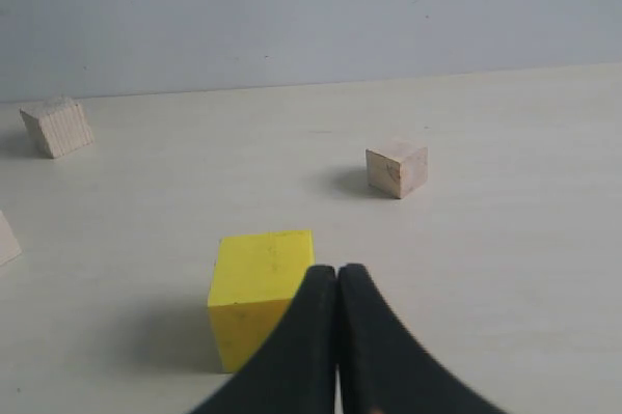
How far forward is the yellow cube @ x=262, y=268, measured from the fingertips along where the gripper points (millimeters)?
168
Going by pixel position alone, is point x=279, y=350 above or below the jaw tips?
below
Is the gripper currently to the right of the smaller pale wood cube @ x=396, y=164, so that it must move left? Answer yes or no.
no
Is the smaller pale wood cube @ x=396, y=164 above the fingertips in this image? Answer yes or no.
yes
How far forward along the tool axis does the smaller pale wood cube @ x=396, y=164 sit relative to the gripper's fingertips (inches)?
12.2
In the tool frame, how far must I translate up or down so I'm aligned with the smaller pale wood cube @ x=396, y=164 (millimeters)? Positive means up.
-82
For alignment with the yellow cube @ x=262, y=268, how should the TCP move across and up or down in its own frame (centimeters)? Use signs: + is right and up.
[-4.1, -9.5]
